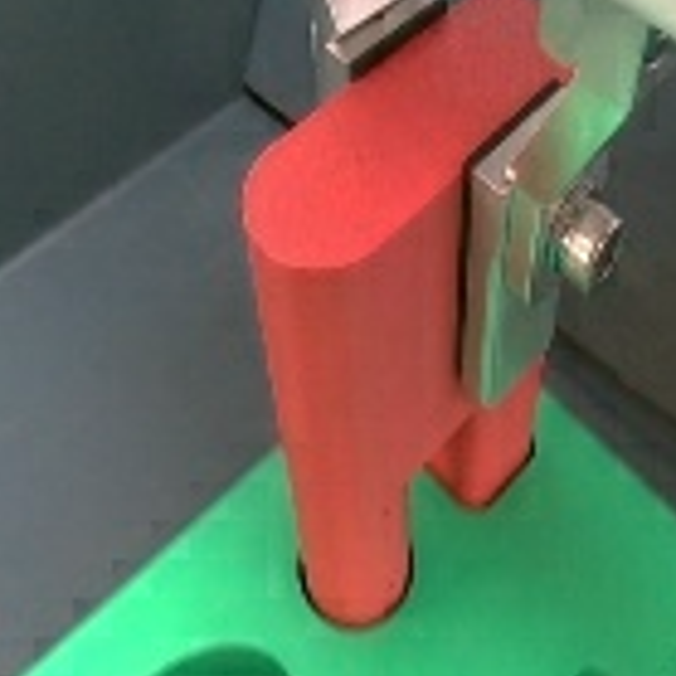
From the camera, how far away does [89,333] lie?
0.956ft

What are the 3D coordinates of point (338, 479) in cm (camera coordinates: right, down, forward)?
(0.0, 1.9, 13.5)

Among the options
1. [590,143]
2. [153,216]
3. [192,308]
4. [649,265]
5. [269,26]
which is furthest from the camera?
[269,26]

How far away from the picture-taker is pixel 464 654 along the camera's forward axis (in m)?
0.161

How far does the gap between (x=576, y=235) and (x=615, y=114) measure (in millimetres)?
14

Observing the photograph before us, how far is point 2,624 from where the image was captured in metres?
0.228

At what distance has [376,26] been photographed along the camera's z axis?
13.0 centimetres

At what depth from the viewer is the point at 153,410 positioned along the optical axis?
270mm

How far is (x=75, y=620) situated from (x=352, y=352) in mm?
150

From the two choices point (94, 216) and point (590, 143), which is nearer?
point (590, 143)

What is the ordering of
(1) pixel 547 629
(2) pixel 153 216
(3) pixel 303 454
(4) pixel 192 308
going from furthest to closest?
(2) pixel 153 216 → (4) pixel 192 308 → (1) pixel 547 629 → (3) pixel 303 454

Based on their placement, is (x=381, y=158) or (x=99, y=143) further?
(x=99, y=143)

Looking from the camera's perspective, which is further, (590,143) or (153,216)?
(153,216)

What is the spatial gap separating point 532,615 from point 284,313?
89 millimetres

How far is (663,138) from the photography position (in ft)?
0.840

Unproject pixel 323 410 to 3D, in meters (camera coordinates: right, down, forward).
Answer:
(-0.002, 0.009, 0.124)

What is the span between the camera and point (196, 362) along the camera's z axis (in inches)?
11.08

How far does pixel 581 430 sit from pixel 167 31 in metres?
0.229

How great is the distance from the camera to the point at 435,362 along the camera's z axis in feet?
0.433

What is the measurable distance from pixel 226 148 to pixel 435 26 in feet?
0.749

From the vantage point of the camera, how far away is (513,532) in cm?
17.8

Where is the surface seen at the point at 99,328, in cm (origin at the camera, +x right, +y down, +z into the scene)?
(-8.8, -0.2, 29.3)

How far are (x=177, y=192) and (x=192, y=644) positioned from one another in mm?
198
